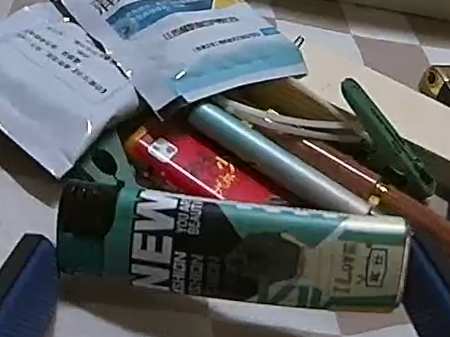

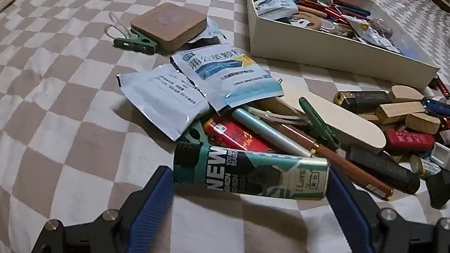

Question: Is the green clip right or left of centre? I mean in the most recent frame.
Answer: Right

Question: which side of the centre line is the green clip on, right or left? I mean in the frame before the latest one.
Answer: Right

